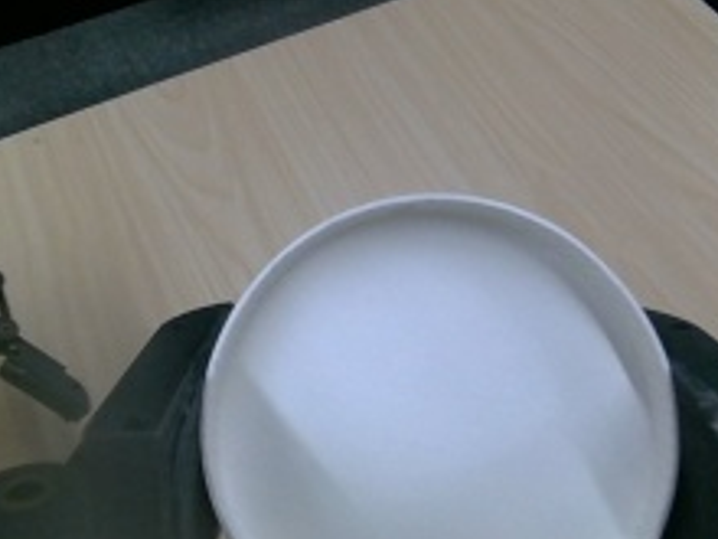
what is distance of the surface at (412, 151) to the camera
42.5 cm
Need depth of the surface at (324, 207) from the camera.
40.6 cm
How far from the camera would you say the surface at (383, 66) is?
46.4 cm
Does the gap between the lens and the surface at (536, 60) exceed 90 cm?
No
